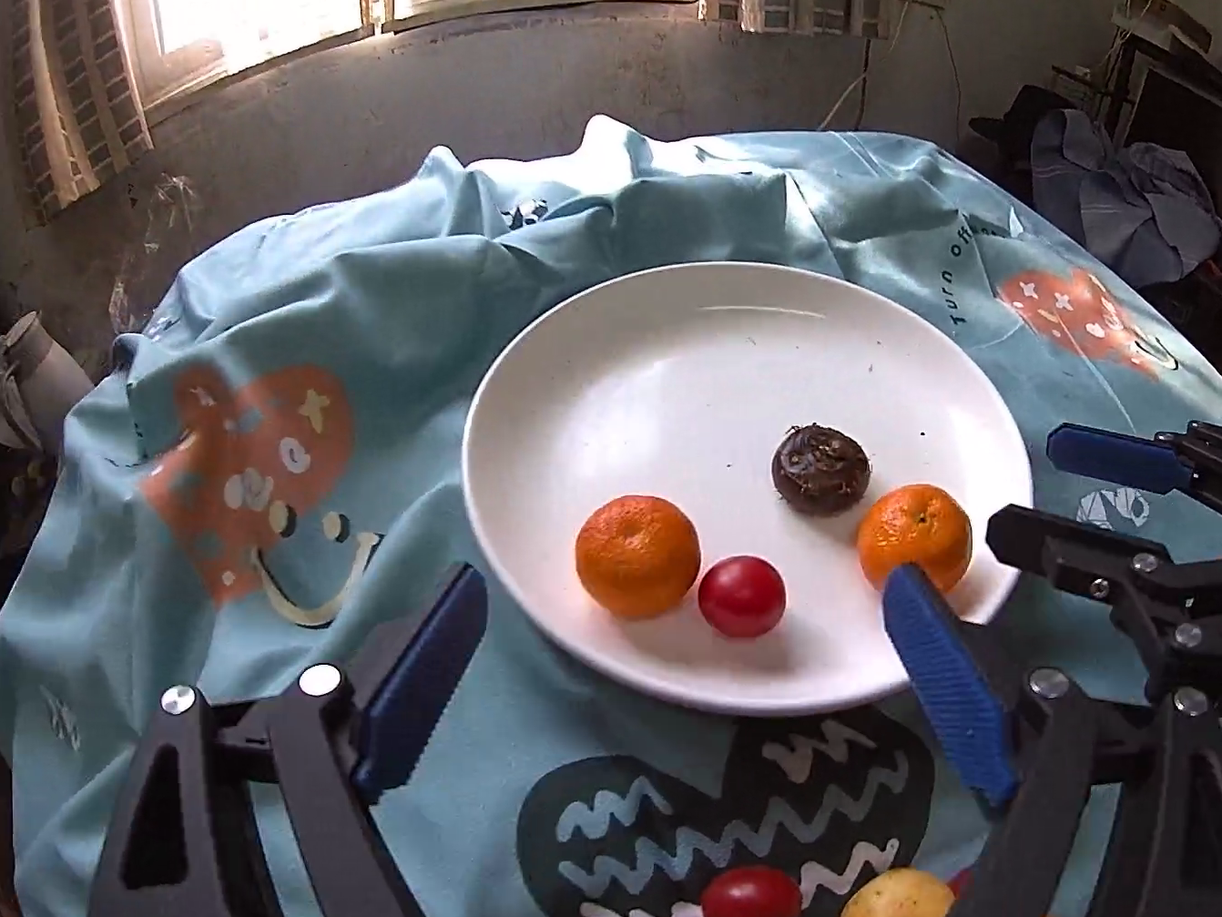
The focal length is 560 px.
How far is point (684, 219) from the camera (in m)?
0.35
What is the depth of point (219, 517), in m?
0.19
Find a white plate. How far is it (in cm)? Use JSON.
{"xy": [670, 381], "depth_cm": 29.3}
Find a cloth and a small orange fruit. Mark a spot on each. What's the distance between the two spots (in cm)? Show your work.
Cloth: at (285, 409), depth ~ 22.3 cm
Small orange fruit: at (639, 557), depth ~ 18.5 cm
Offset across the image ~ 18.6 cm
Depth offset = 22.3 - 18.5 = 3.8 cm
Straight-line distance = sqrt(offset across the image**2 + depth offset**2) = sqrt(18.6**2 + 3.8**2) = 19.0 cm
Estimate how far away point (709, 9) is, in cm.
72.8
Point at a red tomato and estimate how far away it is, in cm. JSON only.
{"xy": [740, 594], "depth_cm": 18.4}
